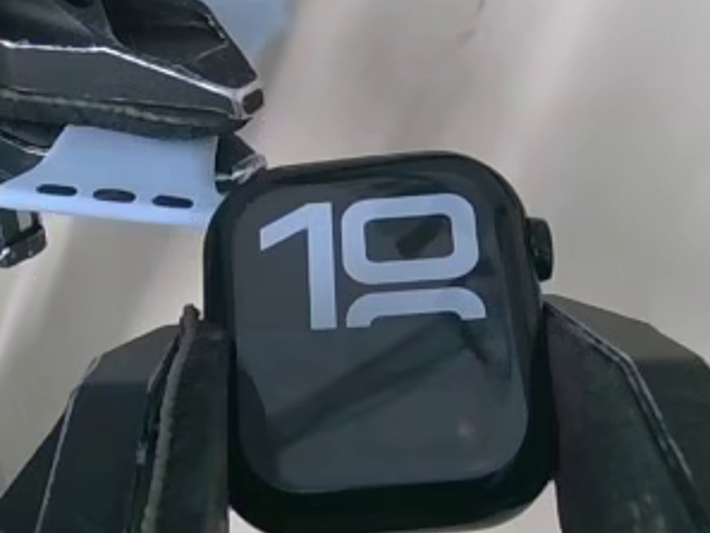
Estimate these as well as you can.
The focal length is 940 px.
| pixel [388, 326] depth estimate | 9.7 cm |
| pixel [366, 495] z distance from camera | 8.9 cm |
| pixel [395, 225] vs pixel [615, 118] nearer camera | Pixel [395, 225] |
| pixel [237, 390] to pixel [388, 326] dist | 1.6 cm |
